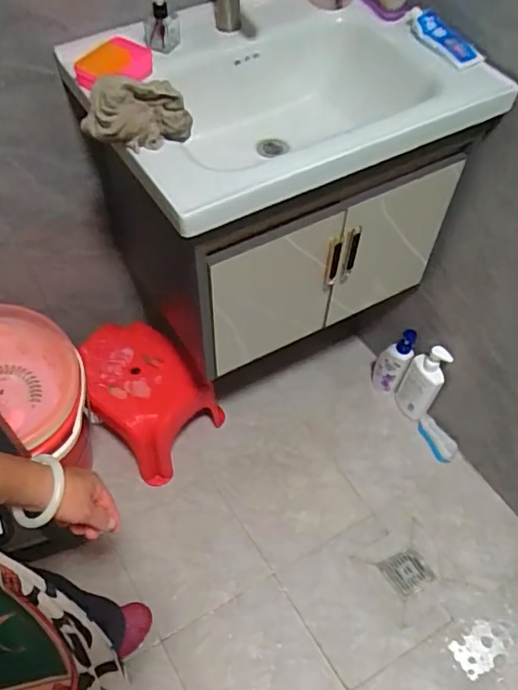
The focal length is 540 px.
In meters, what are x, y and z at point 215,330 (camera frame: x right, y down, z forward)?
(-0.086, -0.021, 1.076)

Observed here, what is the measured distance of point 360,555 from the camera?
1309mm

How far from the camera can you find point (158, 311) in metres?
1.48

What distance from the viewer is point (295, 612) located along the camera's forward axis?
1.19 meters

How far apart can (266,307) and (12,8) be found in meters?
0.59

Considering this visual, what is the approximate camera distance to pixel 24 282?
4.369 ft

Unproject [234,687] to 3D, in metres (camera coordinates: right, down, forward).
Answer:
(-0.054, 0.754, 1.091)

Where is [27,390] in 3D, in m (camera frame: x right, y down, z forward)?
(-0.530, 0.109, 1.219)

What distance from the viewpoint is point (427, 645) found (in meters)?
1.17

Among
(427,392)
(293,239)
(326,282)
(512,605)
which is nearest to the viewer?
(293,239)

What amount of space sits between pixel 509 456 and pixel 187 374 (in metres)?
0.84

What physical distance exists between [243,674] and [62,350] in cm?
83.2

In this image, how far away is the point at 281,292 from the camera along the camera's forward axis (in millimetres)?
1061

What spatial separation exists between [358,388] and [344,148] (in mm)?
838

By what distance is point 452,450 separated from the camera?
4.879 ft

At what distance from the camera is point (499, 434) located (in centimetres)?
137.6

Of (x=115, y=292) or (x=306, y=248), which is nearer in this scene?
(x=306, y=248)

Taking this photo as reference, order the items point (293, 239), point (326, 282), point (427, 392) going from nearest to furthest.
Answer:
point (293, 239), point (326, 282), point (427, 392)

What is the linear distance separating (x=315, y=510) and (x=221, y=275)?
0.71 meters

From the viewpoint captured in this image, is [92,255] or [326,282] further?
[92,255]

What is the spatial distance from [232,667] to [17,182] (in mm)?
1123

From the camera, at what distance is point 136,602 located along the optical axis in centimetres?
119.0

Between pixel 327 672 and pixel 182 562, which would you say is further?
pixel 182 562
